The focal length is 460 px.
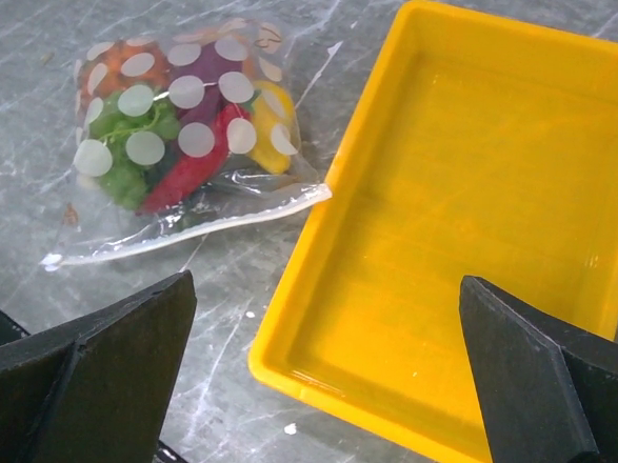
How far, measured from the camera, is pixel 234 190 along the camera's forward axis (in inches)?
15.81

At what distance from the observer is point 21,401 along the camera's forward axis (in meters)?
0.074

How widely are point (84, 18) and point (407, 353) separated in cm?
55.4

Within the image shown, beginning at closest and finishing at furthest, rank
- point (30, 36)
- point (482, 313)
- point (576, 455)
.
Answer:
point (576, 455) → point (482, 313) → point (30, 36)

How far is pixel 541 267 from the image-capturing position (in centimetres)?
38.7

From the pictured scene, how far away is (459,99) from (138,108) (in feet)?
0.981

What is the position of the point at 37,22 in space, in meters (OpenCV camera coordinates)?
(-0.341, -0.264, 0.598)

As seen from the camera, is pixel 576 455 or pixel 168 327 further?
pixel 168 327

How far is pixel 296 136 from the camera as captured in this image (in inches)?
16.22

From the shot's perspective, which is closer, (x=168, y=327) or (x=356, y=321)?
(x=168, y=327)

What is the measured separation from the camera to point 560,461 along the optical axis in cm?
7.7

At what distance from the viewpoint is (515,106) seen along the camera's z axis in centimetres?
43.4

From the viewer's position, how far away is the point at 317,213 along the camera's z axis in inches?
14.90

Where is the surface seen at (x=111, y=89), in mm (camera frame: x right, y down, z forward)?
(-163, -118, 390)

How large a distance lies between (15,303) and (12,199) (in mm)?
119

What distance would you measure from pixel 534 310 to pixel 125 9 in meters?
0.621

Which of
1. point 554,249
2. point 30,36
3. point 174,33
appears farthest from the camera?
point 30,36

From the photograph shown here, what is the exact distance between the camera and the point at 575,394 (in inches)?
2.84

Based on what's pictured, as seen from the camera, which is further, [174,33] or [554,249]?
[174,33]

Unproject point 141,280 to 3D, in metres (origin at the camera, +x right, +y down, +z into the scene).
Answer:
(-0.164, 0.048, 0.465)

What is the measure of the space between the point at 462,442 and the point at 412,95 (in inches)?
12.76

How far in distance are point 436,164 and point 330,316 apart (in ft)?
0.580

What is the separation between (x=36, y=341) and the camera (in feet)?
0.310
